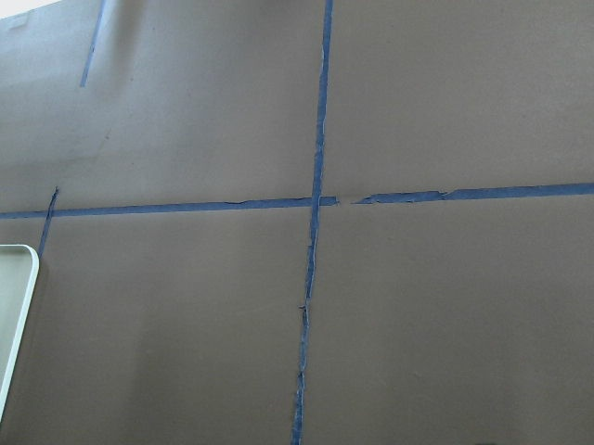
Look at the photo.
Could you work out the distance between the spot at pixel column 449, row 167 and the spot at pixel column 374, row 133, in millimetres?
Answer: The distance is about 87 millimetres.
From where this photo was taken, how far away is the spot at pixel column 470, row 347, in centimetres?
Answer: That's 36.5 centimetres.
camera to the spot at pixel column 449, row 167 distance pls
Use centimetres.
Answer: Maybe 41.6 centimetres.
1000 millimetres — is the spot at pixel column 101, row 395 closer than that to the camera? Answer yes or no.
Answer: Yes
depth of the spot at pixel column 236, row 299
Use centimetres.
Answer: About 46.0 centimetres from the camera.
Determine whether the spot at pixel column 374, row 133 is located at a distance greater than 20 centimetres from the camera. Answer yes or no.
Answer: Yes
